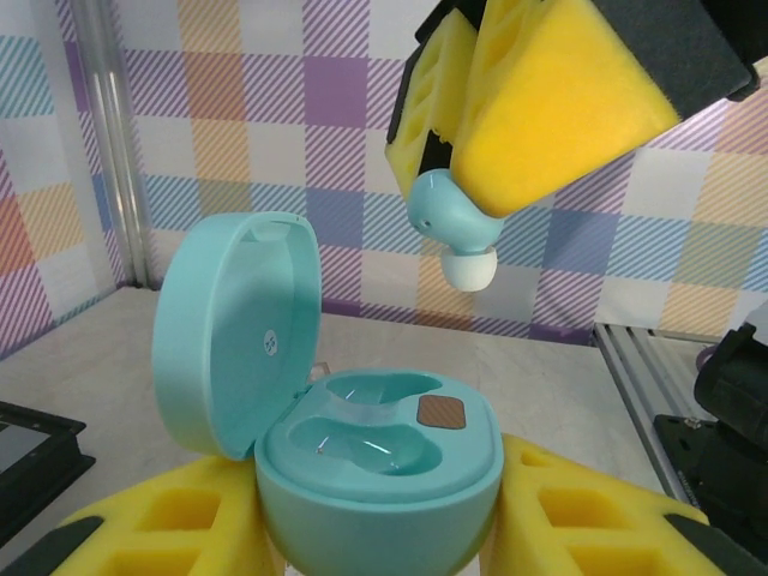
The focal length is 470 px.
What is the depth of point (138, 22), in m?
0.645
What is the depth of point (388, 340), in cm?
62.3
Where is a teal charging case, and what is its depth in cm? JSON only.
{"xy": [378, 461], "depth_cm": 7.4}
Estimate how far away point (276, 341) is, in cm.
9.1
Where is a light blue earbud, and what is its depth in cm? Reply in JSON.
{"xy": [447, 216], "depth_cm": 9.2}
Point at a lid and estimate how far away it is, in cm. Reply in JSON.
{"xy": [234, 325], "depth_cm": 7.6}
